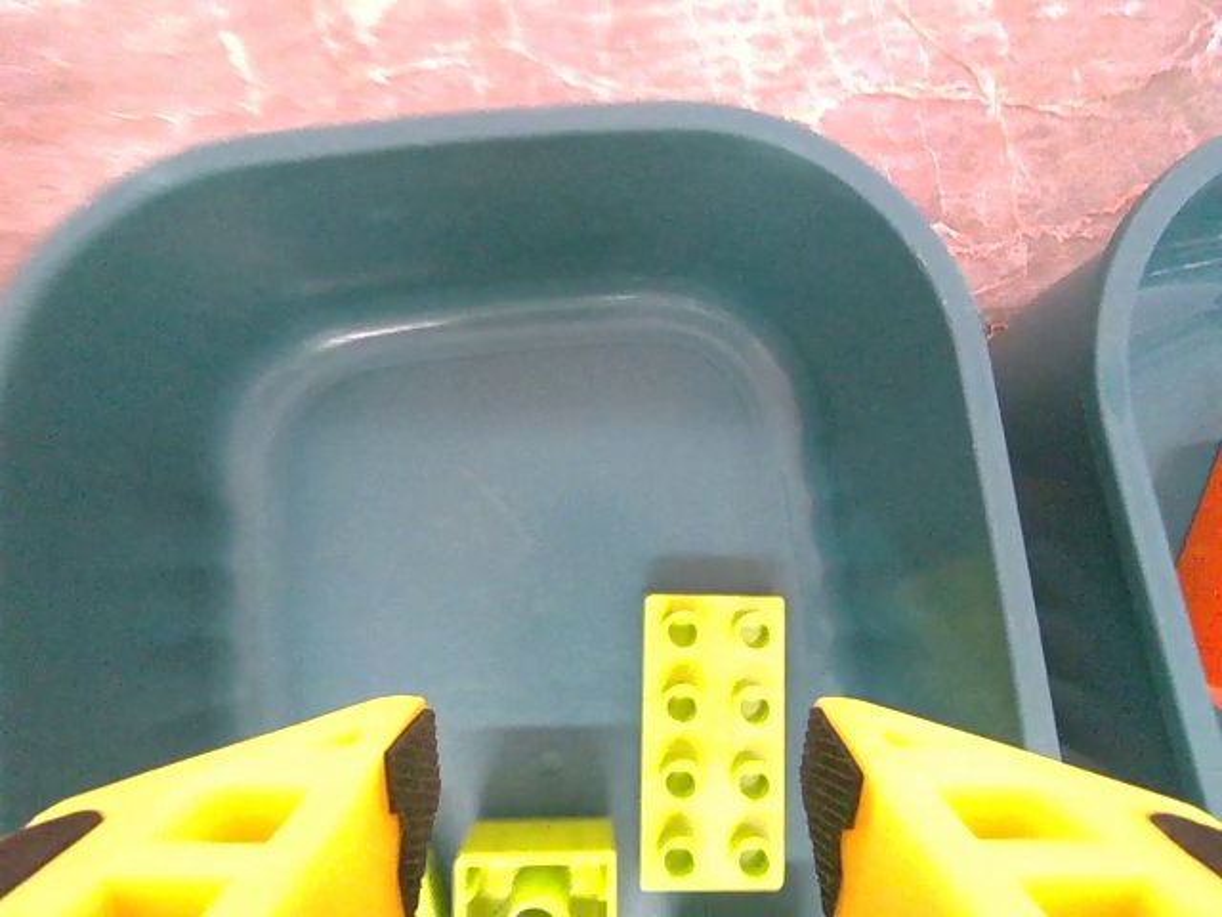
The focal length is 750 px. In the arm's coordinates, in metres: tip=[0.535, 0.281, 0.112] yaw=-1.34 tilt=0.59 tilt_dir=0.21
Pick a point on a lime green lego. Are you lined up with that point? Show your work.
Lime green lego: pixel (715, 648)
Where the gripper would land: (616, 650)
Offset right in the image: about 0.022 m
Offset up in the image: about 0.001 m
Image right, in the arm's axes = (cos(yaw), sin(yaw)) = (cos(-1.34), sin(-1.34)) = (0.229, -0.973)
Image up, in the arm's axes = (-sin(yaw), cos(yaw)) = (0.973, 0.229)
Move = offset right * image right + offset up * image up = 0.022 * (0.229, -0.973) + 0.001 * (0.973, 0.229) = (0.006, -0.021) m
Target = tip + move = (0.535, 0.281) + (0.006, -0.021) = (0.541, 0.260) m
Distance to move = sqrt(0.006^2 + (-0.021)^2) = 0.022 m
Lined up (within 0.02 m)? 0.022 >= 0.02, so no
